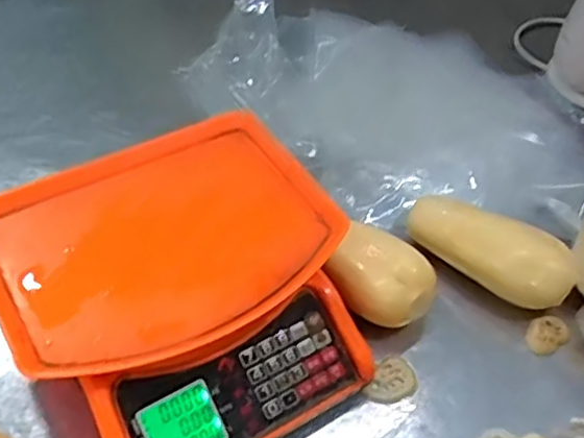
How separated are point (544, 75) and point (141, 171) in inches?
22.69

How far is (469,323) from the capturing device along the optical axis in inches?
27.57

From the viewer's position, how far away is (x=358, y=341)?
0.586 metres

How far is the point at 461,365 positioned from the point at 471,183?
0.209 m

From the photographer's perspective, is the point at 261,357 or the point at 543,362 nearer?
the point at 261,357

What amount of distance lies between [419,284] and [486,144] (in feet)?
0.865

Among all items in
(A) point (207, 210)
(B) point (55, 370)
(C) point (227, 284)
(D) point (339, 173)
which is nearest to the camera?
(B) point (55, 370)

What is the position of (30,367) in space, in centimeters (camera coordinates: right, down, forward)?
(-18.7, 10.6, 49.0)

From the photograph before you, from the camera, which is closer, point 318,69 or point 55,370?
point 55,370

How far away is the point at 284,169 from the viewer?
2.093 feet

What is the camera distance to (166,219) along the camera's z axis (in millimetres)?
616

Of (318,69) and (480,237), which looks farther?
(318,69)

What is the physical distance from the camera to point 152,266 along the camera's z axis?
58.7 cm

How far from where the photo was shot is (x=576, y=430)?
565 millimetres

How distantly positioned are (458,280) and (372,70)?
0.278m

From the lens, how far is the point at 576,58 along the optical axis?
3.194 feet

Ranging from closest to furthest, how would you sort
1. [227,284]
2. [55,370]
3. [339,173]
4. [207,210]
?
[55,370]
[227,284]
[207,210]
[339,173]

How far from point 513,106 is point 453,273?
26.7cm

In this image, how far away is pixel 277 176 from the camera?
63.3 centimetres

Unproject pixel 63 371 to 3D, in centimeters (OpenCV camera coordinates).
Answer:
(-16.4, 11.0, 49.1)

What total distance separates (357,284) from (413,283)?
5.4 centimetres

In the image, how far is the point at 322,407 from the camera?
0.577 m

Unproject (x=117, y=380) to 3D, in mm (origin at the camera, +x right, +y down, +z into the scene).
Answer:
(-133, 123, 520)
